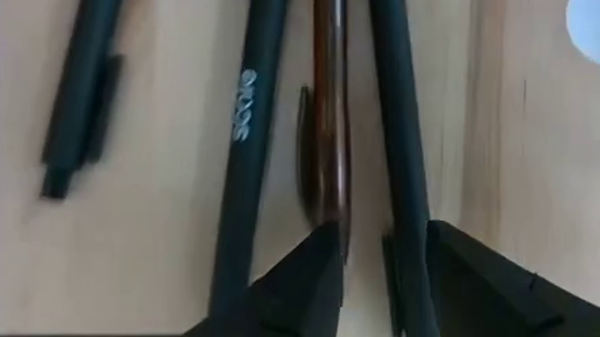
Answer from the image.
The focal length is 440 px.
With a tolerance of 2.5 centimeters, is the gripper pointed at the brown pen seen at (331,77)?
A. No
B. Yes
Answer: A
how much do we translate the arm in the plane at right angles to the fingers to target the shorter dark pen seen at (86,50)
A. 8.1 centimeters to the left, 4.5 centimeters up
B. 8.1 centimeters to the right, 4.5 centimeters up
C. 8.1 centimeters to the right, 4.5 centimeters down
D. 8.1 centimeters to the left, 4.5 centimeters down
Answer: A
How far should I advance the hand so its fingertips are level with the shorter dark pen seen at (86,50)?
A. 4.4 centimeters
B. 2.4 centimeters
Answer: B
